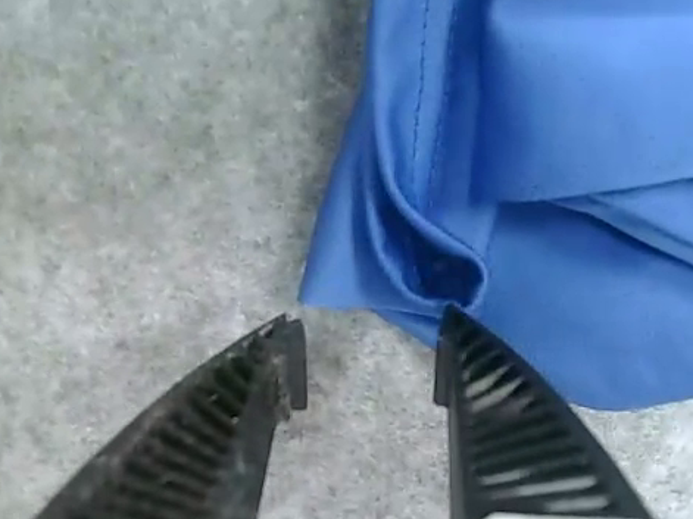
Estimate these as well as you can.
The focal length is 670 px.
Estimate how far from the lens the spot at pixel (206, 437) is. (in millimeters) 99mm
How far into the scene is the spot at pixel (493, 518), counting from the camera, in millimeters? 82mm
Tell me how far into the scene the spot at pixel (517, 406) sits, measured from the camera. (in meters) 0.103m
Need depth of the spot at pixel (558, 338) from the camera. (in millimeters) 158mm
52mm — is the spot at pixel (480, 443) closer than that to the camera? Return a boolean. false
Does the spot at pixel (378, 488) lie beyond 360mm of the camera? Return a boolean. false
